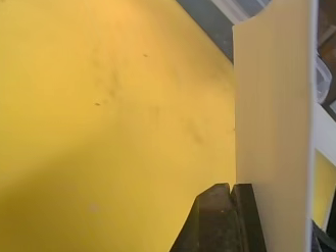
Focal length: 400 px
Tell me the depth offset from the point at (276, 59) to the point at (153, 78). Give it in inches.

7.8 inches

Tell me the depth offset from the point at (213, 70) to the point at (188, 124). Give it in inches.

-3.5 inches

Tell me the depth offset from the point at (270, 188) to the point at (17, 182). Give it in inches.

3.3 inches

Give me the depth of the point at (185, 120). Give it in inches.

10.2 inches

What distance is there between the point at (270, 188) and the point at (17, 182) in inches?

4.4 inches

